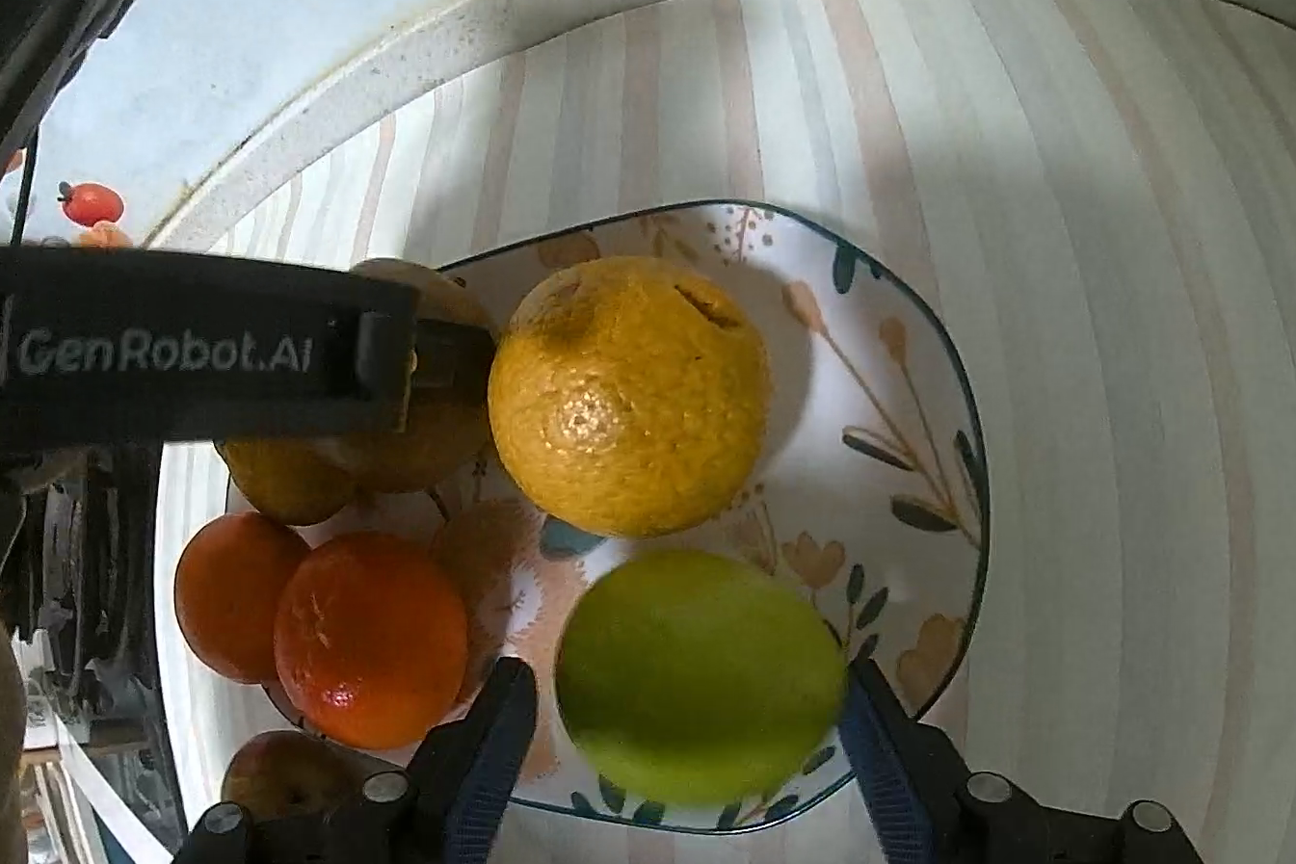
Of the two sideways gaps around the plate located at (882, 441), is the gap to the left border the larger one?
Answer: Yes
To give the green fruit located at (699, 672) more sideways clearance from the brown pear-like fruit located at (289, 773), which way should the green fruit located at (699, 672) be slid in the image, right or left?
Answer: Right
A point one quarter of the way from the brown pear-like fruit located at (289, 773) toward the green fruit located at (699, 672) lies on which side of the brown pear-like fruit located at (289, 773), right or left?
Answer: Right
